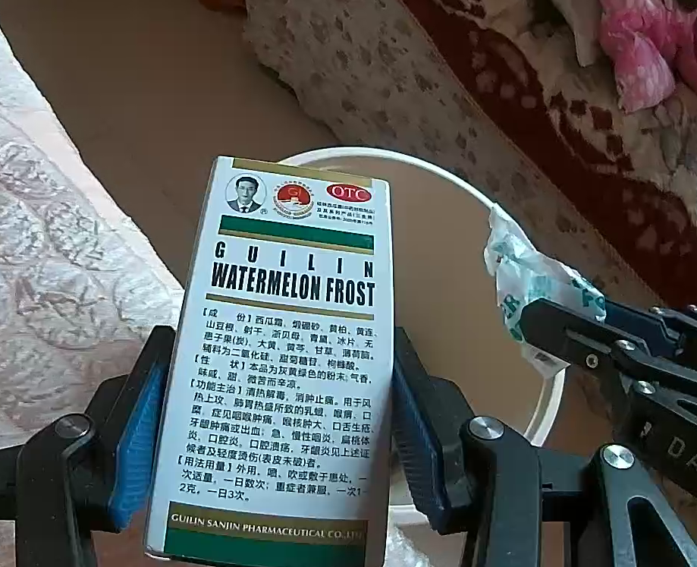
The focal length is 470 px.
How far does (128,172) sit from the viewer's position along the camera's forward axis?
0.707 meters

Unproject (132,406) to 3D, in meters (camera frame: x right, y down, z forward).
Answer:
(-0.040, 0.024, 0.079)

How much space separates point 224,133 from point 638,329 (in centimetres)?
78.3

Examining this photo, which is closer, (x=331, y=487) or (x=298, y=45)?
(x=331, y=487)

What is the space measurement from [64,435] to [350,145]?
2.626 feet

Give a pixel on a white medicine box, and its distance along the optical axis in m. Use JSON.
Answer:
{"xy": [276, 362], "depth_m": 0.098}

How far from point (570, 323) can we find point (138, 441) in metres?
0.142

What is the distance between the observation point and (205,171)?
2.466 feet

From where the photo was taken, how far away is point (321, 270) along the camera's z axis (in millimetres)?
110

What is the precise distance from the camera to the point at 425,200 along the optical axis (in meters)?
0.374

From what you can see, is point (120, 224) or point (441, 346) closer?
point (120, 224)

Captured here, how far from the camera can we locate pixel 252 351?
0.098m

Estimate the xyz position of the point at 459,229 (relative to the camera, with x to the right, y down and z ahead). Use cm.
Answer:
(9.3, -4.3, 37.9)

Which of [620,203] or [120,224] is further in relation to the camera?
[620,203]

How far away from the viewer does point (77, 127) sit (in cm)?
71.7

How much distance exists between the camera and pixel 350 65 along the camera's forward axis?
686mm

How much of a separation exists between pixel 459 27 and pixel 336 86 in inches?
11.67

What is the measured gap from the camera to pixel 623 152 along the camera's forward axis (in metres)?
0.455
